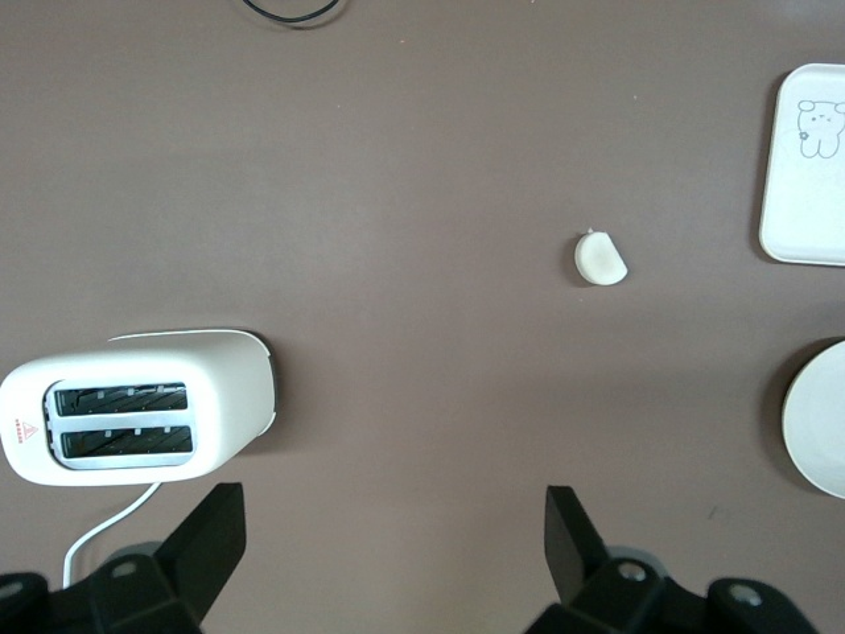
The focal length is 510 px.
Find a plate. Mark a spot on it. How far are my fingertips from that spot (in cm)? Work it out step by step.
Where the fingertips would meet: at (394, 516), depth: about 16.4 cm
Plate: at (802, 223), depth: about 59.6 cm
Ahead = object depth - fingertip depth = 59.6 - 16.4 = 43.2 cm
Right of the fingertips: about 45.2 cm
Down from the fingertips: about -17.8 cm
Distance = sqrt(ahead^2 + right^2 + down^2) = sqrt(43.2^2 + 45.2^2 + (-17.8)^2) = 65.0 cm
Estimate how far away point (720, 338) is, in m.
0.613
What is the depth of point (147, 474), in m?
0.483
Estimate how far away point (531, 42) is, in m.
0.588
